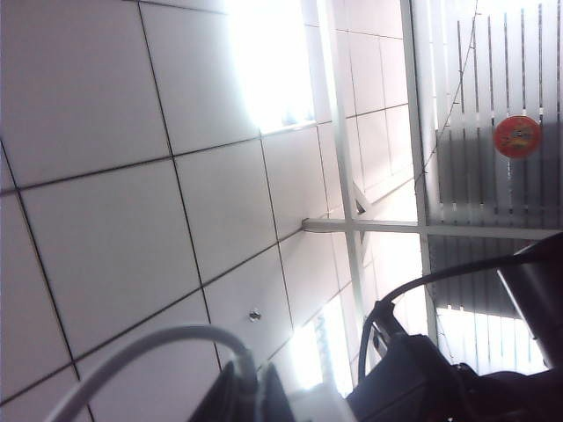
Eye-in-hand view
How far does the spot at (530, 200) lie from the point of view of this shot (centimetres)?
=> 163.0 cm or so.
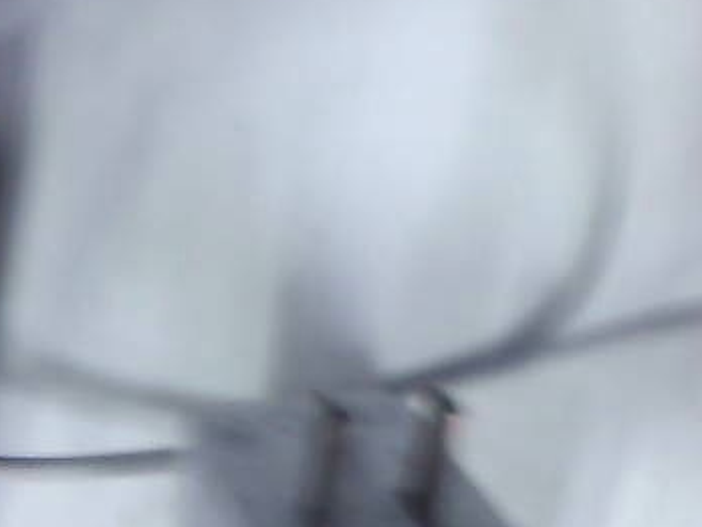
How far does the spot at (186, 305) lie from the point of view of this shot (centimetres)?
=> 13.8 cm or so.
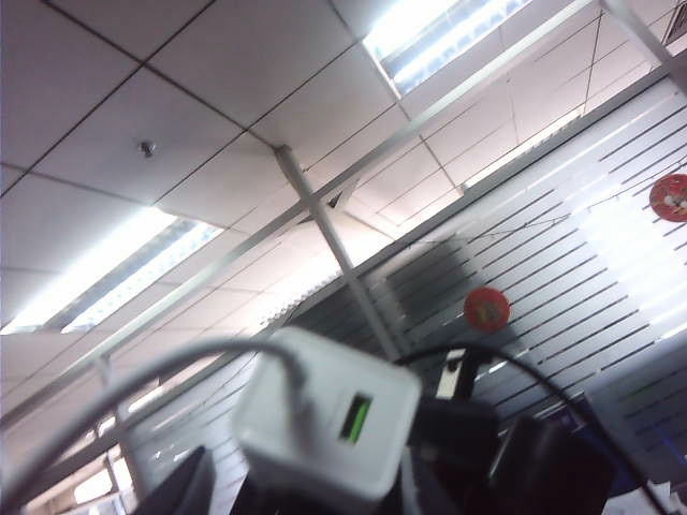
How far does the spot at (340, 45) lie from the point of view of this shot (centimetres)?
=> 181.9 cm or so.
